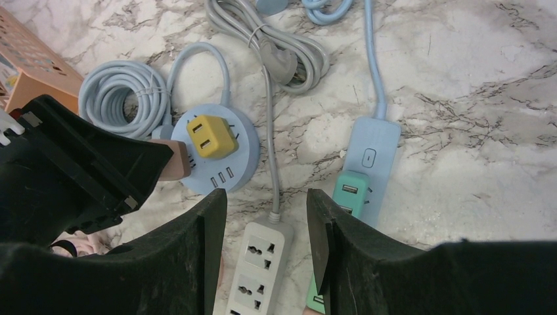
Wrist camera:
Point x=8, y=151 and the hub at pixel x=230, y=167: which is further from the camera?
[A] point x=8, y=151
[B] the hub at pixel x=230, y=167
Answer:
B
How far does the camera sit from the green plug at pixel x=351, y=190?
[A] 5.5 cm
[B] 2.6 cm
[C] 23.6 cm
[D] 11.4 cm
Answer:
C
I want to know how far the blue strip at pixel x=372, y=157 is from the camera.
[A] 27.3 cm
[B] 104.7 cm
[C] 42.7 cm
[D] 66.8 cm
Answer:
A
how much further back is point x=52, y=92 compared to the white power strip at pixel x=259, y=263
[A] 21.3 cm
[B] 15.1 cm
[C] 7.6 cm
[D] 10.7 cm
Answer:
C
Which sits closer to the camera, point x=435, y=152 or point x=220, y=290, in this frame?
[A] point x=220, y=290
[B] point x=435, y=152
Answer:
B
How far away from the viewer does point x=350, y=277 sit?
[A] 20.6 cm
[B] 3.8 cm
[C] 6.7 cm
[D] 11.7 cm
Answer:
C
Could you estimate how far point x=325, y=99 is from the camera?
[A] 15.7 cm
[B] 31.4 cm
Answer:
B
How far from the camera would you say point x=491, y=62 is?
[A] 12.8 cm
[B] 54.1 cm
[C] 26.3 cm
Answer:
C
